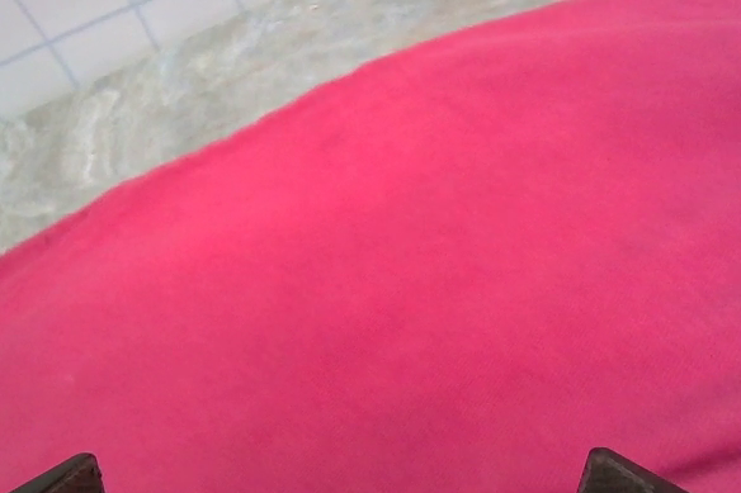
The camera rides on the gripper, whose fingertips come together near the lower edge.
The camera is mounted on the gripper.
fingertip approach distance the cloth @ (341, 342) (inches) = 3.9
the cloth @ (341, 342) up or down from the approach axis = down
